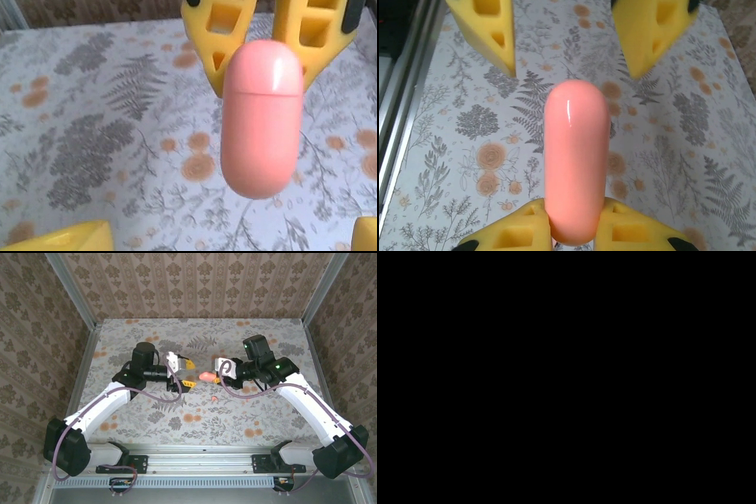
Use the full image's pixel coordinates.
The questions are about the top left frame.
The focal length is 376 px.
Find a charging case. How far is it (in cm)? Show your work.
Position in the image: (263, 119)
Endpoints: (258, 199), (266, 39)
Span in pixels = sqrt((266 - 258)^2 + (199 - 39)^2) = 160 px
Physical span: about 4.2 cm
Distance = focal length * physical span / span in pixels = 376 * 4.2 / 160 = 9.9 cm
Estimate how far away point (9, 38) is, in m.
0.729
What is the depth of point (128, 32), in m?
0.691
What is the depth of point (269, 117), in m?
0.093
